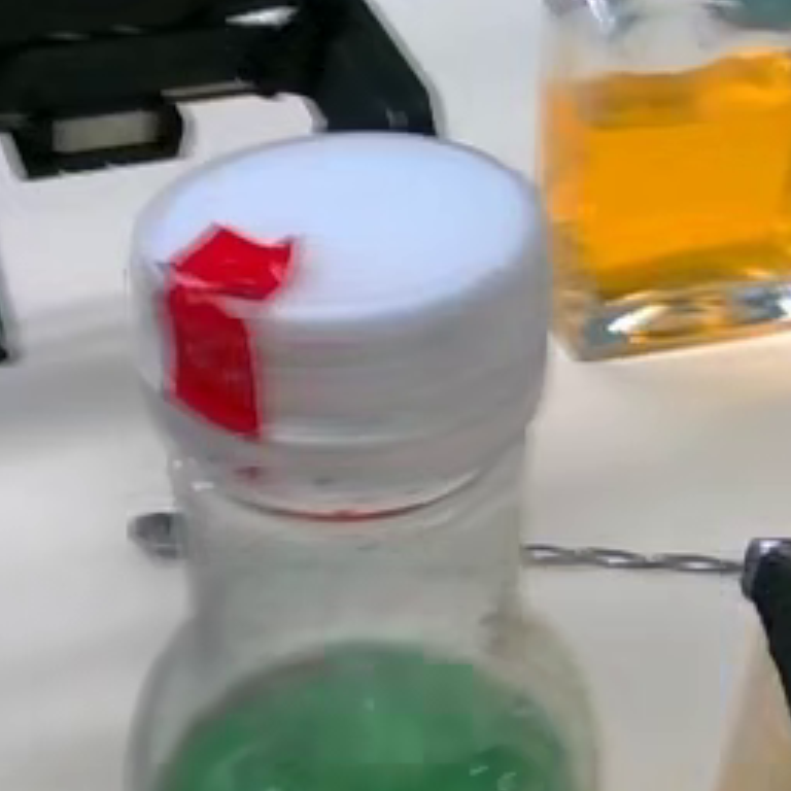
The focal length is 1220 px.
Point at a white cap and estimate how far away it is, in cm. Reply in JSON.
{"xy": [400, 338], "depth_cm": 9.7}
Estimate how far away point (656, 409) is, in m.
0.40
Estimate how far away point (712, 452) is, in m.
0.38
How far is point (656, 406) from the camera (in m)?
0.40
